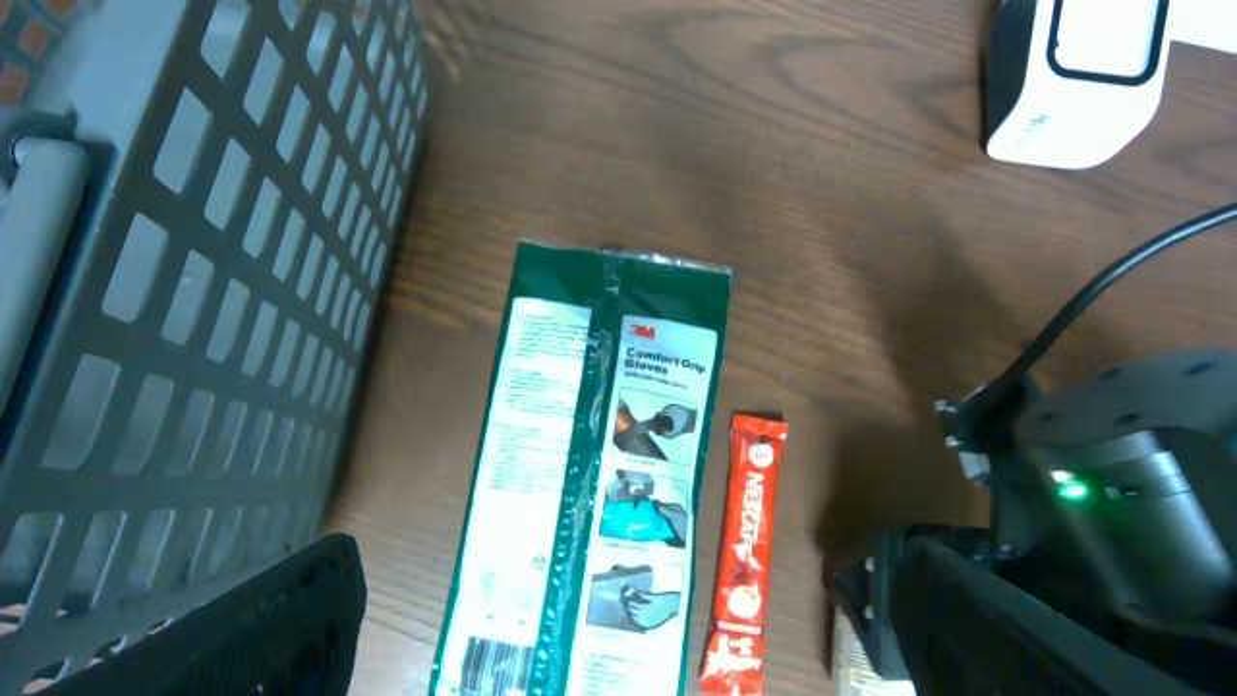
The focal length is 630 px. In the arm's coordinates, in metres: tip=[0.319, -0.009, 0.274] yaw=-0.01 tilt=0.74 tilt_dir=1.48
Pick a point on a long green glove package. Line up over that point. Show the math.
Long green glove package: at (569, 602)
Going straight down, the gripper lands at: (582, 538)
Offset right in the picture ≈ -0.007 m
Offset up in the picture ≈ -0.034 m
Picture right, in the arm's axes = (cos(yaw), sin(yaw)) = (cos(-0.01), sin(-0.01)) = (1.000, -0.010)
Picture up, in the arm's axes = (-sin(yaw), cos(yaw)) = (0.010, 1.000)
Move = offset right * picture right + offset up * picture up = -0.007 * (1.000, -0.010) + (-0.034) * (0.010, 1.000) = (-0.007, -0.034) m
Target = tip + move = (0.319, -0.009) + (-0.007, -0.034) = (0.312, -0.043) m
Length of the move = sqrt((-0.007)^2 + (-0.034)^2) = 0.035 m
Lined up before moving (within 0.02 m)? 0.035 >= 0.02, so no
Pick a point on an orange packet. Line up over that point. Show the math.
Orange packet: at (766, 435)
Going straight down, the gripper lands at: (582, 538)
Offset right in the picture ≈ 0.109 m
Offset up in the picture ≈ 0.060 m
Picture right, in the arm's axes = (cos(yaw), sin(yaw)) = (cos(-0.01), sin(-0.01)) = (1.000, -0.010)
Picture up, in the arm's axes = (-sin(yaw), cos(yaw)) = (0.010, 1.000)
Move = offset right * picture right + offset up * picture up = 0.109 * (1.000, -0.010) + 0.060 * (0.010, 1.000) = (0.110, 0.059) m
Target = tip + move = (0.319, -0.009) + (0.110, 0.059) = (0.429, 0.050) m
Length of the move = sqrt(0.110^2 + 0.059^2) = 0.125 m
Lined up before moving (within 0.02 m)? 0.125 >= 0.02, so no
